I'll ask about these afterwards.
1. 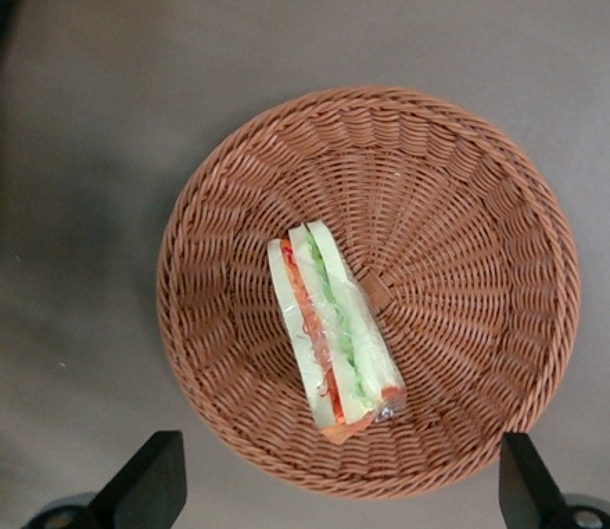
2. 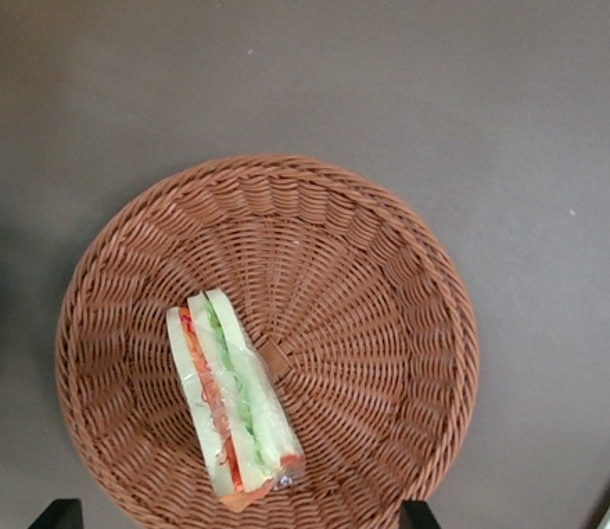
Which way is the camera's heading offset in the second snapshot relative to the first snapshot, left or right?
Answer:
right
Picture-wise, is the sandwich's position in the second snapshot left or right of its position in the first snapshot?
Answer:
left
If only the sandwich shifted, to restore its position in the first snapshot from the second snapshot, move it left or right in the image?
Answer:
right
